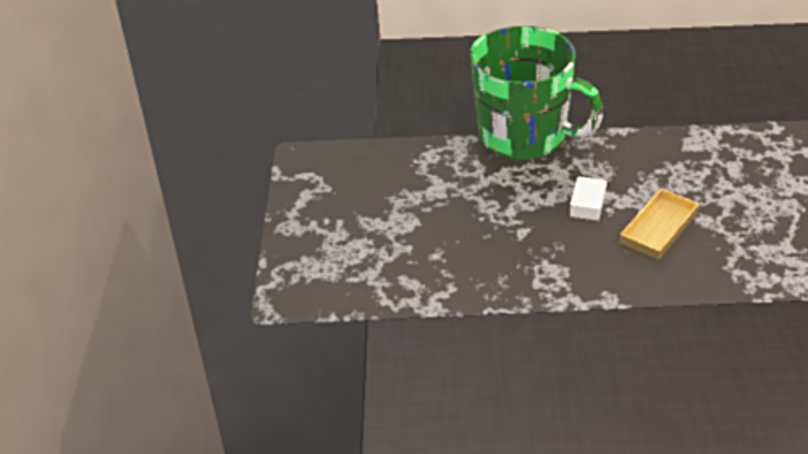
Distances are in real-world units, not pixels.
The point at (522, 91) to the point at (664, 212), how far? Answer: 16 centimetres
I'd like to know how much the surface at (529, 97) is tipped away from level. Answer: 87°
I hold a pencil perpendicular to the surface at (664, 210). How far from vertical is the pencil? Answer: 1°
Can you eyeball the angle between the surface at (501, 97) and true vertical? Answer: 3°
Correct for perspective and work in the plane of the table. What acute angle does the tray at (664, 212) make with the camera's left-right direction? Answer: 52°
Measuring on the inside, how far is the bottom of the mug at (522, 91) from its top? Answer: 8 centimetres
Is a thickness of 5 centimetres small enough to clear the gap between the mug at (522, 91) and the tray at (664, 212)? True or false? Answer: True
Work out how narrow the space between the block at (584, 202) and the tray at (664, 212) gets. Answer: 3 centimetres
